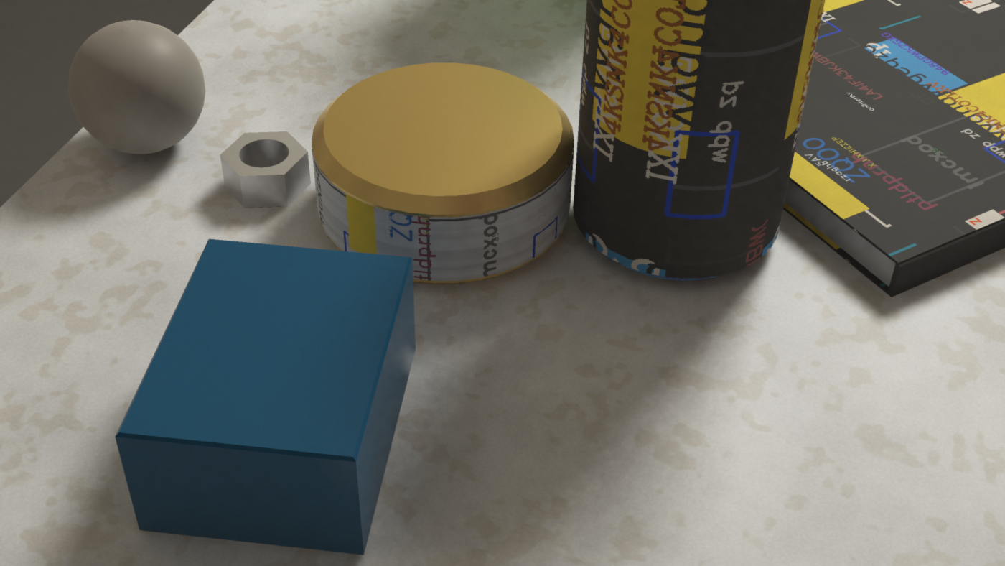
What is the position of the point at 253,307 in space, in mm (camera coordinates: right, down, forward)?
(-67, 6, 344)

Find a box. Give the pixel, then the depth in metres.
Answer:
[273,397], 0.318 metres

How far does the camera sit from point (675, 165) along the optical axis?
0.38m

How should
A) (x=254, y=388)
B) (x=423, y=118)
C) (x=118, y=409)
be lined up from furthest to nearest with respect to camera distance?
(x=423, y=118), (x=118, y=409), (x=254, y=388)

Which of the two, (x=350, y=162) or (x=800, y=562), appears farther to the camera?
(x=350, y=162)

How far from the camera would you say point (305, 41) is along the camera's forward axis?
522mm

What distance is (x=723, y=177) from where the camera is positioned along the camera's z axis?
37.9 centimetres

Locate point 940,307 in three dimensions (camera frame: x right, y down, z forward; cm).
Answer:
(13.8, 0.8, 40.4)

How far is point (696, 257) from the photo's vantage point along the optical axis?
15.68 inches

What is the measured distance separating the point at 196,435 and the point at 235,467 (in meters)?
0.01

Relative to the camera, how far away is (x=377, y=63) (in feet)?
1.67

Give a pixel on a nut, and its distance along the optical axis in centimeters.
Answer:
(265, 169), 43.1 centimeters

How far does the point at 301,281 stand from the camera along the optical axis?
1.155 ft

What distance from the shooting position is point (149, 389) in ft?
1.05

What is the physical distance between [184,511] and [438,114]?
0.521 ft

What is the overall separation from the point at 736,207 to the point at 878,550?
4.37 inches

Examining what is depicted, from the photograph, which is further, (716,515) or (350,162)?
(350,162)

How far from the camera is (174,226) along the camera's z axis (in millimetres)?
429

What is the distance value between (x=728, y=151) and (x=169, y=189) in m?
0.19
